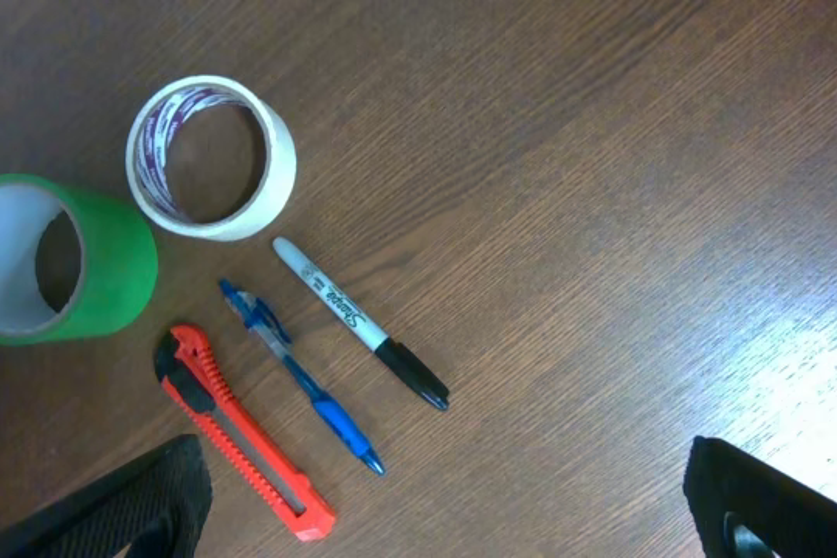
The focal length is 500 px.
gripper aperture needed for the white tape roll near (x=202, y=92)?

94 mm.

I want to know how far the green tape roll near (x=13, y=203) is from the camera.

276 mm.

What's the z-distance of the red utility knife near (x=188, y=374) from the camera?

289 mm.

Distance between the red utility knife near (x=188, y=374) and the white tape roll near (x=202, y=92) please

163 mm.

